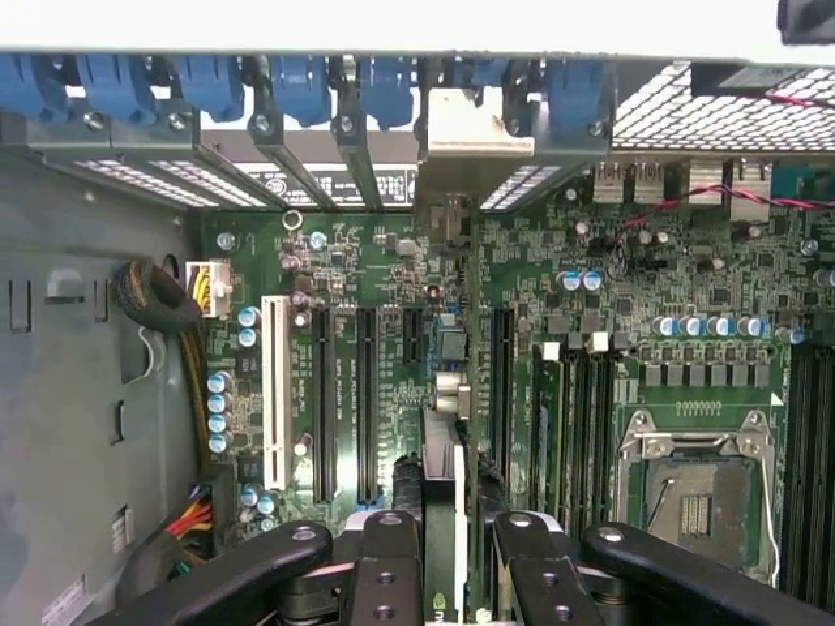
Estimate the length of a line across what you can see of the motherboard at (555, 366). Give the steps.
Physical span ≈ 27.5 cm
Endpoints: (208, 339), (790, 385)
Span in the image = sqrt((790 - 208)^2 + (385 - 339)^2) = 584 px
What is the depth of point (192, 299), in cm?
19.6
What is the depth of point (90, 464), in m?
0.163
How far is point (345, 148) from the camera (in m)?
0.128
